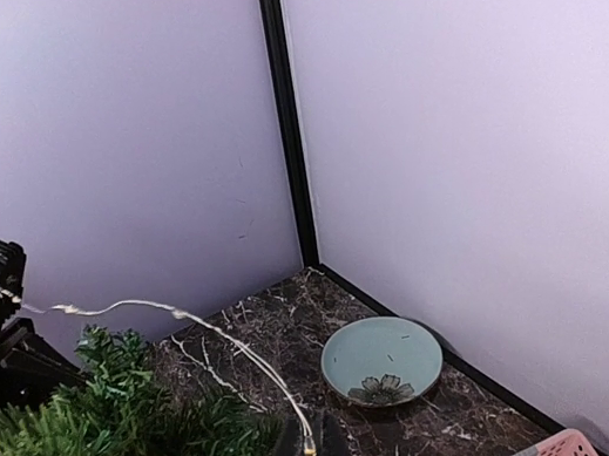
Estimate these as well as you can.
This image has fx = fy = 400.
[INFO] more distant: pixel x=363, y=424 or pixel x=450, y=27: pixel x=363, y=424
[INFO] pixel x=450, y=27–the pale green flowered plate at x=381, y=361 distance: 50.9 cm
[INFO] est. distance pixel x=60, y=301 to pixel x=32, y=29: 48.8 cm
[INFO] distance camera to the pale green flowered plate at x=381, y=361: 63.0 cm
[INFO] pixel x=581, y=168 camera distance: 35.3 cm
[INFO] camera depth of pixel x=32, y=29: 48.4 cm
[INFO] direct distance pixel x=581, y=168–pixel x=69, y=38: 73.8 cm
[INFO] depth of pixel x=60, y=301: 66.1 cm
